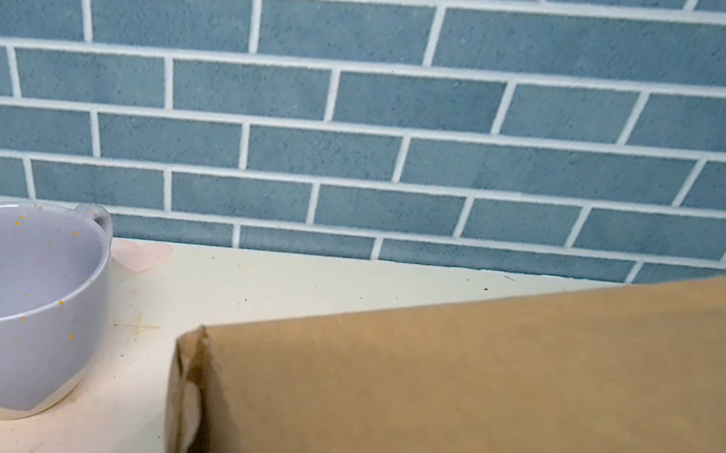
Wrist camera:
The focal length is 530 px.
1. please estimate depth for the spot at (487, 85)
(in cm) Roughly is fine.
It's roughly 46 centimetres from the lens.
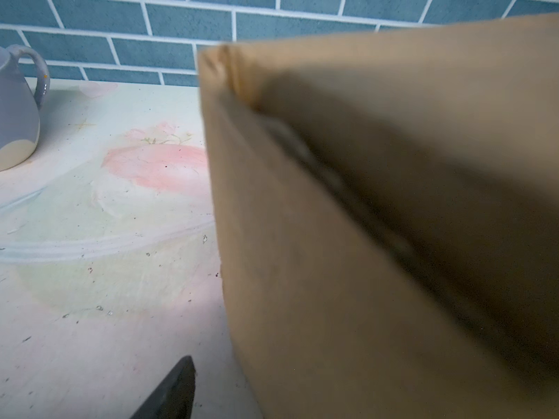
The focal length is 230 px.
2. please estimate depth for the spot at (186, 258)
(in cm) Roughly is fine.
It's roughly 19 centimetres from the lens.
